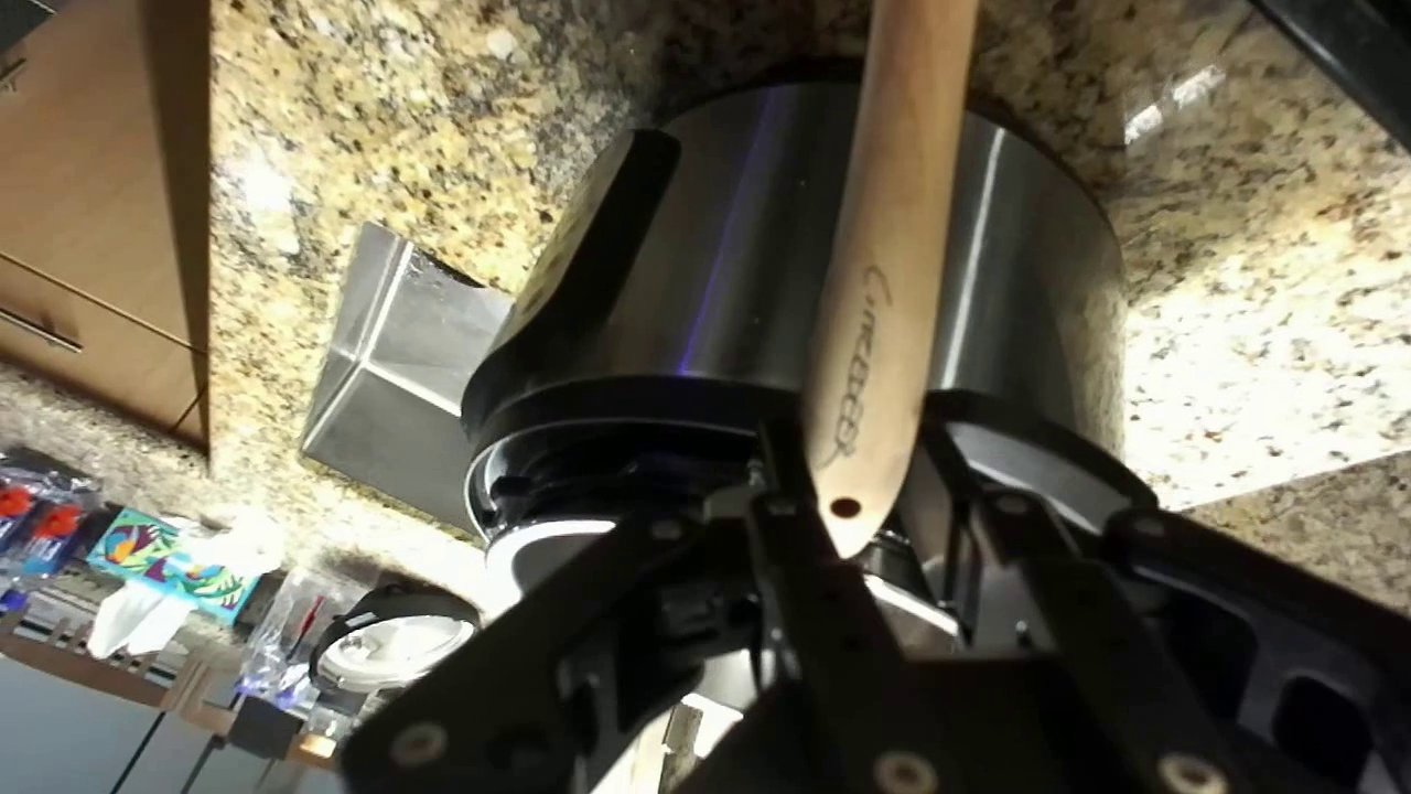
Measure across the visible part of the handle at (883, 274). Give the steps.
Real size: about 2.1 cm
Opposite edges: (829, 267), (940, 283)
Apparent size = sqrt((940 - 829)^2 + (283 - 267)^2) = 112 px
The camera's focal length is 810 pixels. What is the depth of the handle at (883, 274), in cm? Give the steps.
Depth = focal length * real size / apparent size = 810 * 2.1 / 112 = 15.2 cm
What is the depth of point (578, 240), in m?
0.265
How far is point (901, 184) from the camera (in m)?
0.149
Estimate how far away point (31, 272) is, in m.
1.050
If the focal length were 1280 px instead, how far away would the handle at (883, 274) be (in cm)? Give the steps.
Depth = focal length * real size / apparent size = 1280 * 2.1 / 112 = 24.0 cm
